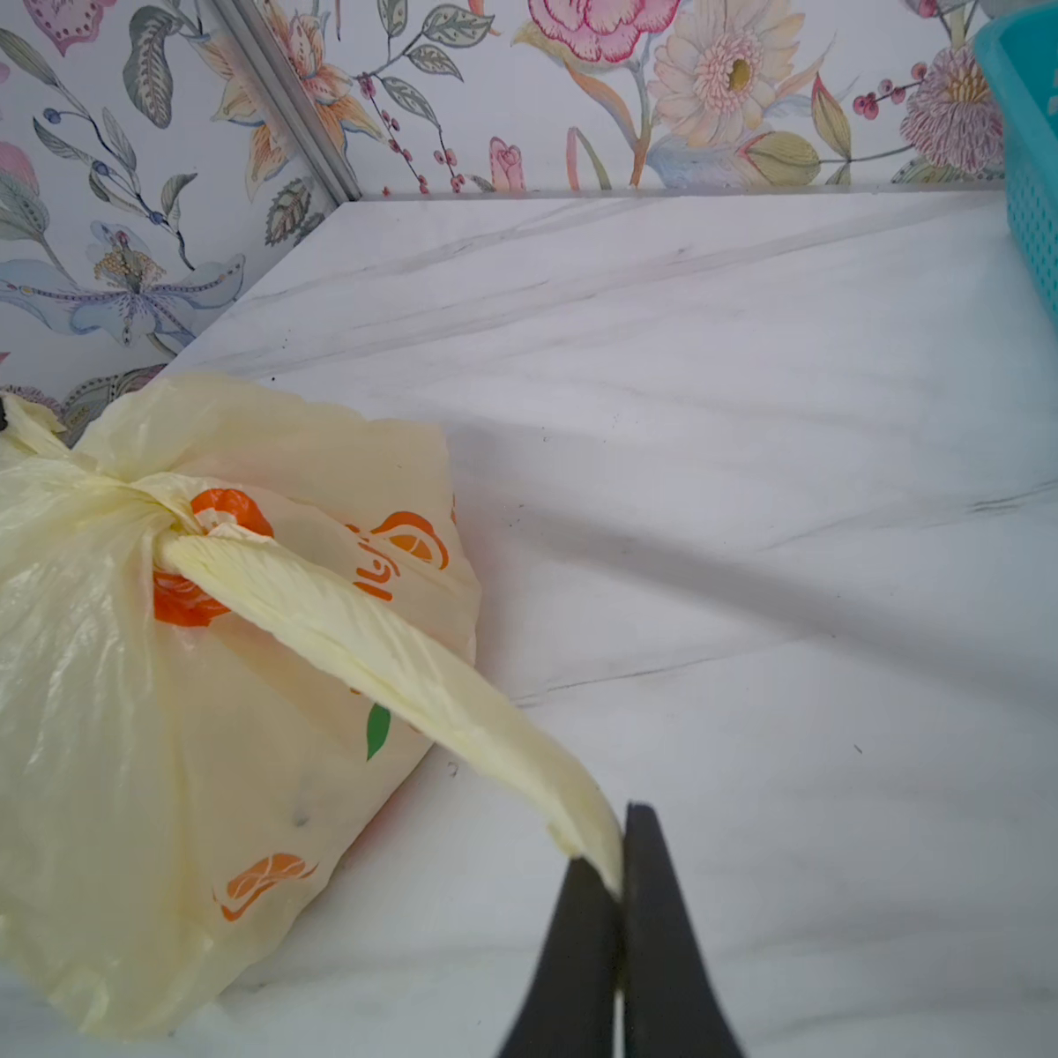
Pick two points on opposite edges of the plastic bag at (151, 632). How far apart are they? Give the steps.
Physical size ≈ 19.9 cm
Opposite edges: (88, 429), (253, 960)
Apparent size = √((253 − 88)² + (960 − 429)²) = 556 px
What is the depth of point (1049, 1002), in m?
0.187
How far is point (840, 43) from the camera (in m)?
0.444
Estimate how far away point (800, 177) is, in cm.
51.8
